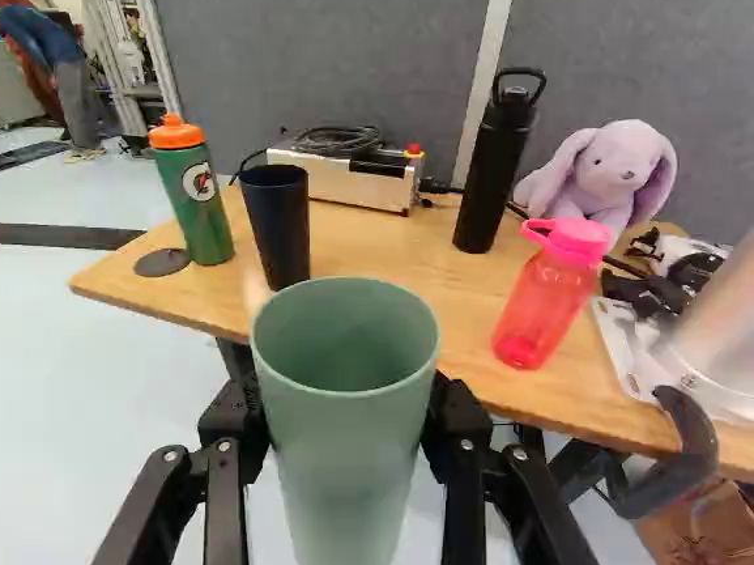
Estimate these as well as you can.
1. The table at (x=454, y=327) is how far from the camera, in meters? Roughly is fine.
around 0.41 m
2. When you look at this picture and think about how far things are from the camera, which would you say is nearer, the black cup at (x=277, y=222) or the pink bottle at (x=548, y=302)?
the pink bottle
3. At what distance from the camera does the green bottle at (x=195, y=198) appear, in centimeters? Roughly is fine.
around 44 cm
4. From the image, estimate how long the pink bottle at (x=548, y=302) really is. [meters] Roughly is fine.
around 0.17 m
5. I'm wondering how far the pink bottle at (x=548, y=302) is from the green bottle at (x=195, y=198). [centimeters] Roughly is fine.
around 46 cm
